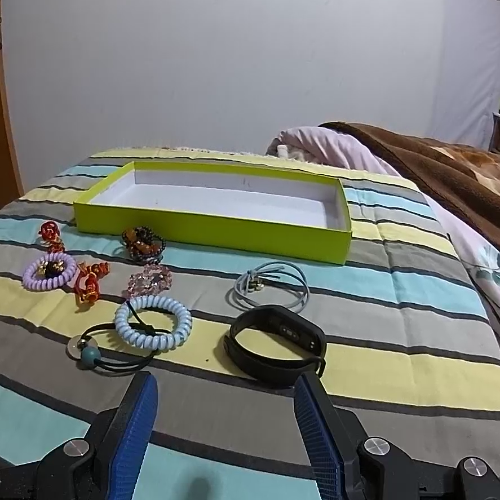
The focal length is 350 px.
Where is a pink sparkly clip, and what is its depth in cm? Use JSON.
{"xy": [155, 277], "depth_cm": 28.4}
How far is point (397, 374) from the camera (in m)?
0.207
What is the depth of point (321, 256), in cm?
30.6
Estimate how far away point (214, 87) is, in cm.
126.4
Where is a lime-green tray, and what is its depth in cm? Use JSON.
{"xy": [270, 211], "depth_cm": 38.8}
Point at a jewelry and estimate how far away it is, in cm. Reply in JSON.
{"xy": [54, 269], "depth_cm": 28.3}
